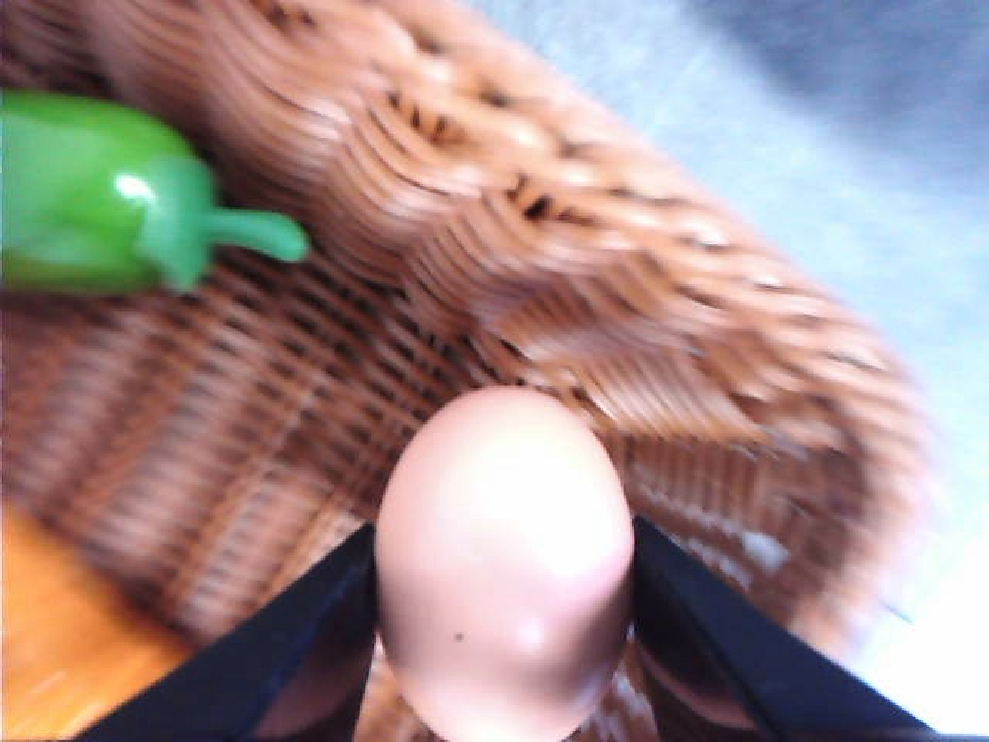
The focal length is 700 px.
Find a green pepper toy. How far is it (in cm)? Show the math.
Pixel: (108, 217)
Edge pixels: (154, 119), (154, 286)
Apparent size = 286 - 119 = 167 px
Physical size ≈ 2.6 cm
Depth = focal length * physical size / apparent size = 700 * 2.6 / 167 = 10.9 cm
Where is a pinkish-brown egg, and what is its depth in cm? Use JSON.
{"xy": [502, 558], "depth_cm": 8.8}
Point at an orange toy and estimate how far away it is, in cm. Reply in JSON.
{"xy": [54, 657], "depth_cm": 11.5}
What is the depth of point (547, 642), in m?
0.088
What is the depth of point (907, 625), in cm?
19.6
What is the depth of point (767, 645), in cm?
7.5
